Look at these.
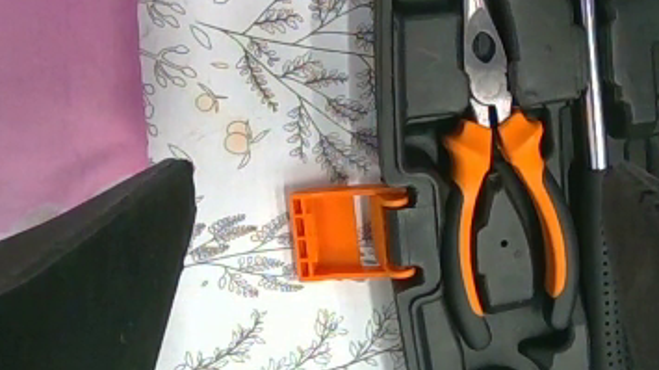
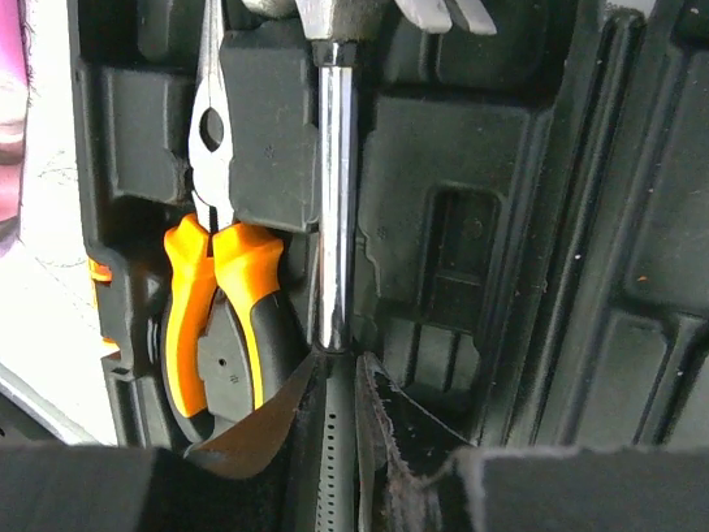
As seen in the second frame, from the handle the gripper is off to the right.
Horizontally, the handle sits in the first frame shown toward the right.
